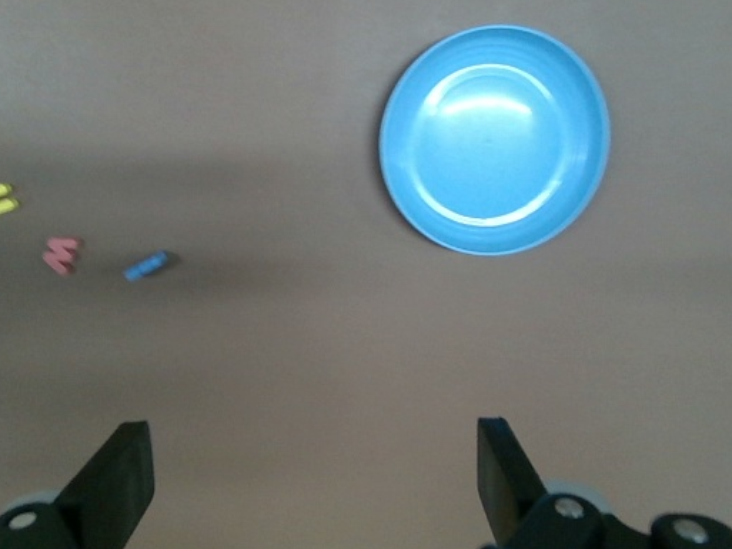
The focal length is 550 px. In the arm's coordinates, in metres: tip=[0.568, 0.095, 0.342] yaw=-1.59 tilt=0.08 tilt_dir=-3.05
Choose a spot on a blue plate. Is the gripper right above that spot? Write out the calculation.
Blue plate: at (494, 139)
Going straight down, the gripper lands at: (333, 217)
Error right in the picture: about 0.145 m
Error up in the picture: about 0.069 m
Picture right, in the arm's axes = (cos(yaw), sin(yaw)) = (cos(-1.59), sin(-1.59)) = (-0.019, -1.000)
Picture up, in the arm's axes = (-sin(yaw), cos(yaw)) = (1.000, -0.019)
Move = error right * picture right + error up * picture up = 0.145 * (-0.019, -1.000) + 0.069 * (1.000, -0.019) = (0.066, -0.146) m
New position = tip + move = (0.568, 0.095) + (0.066, -0.146) = (0.634, -0.051) m
Length of the move = sqrt(0.066^2 + (-0.146)^2) = 0.160 m
Lined up (within 0.02 m)? 0.160 >= 0.02, so no
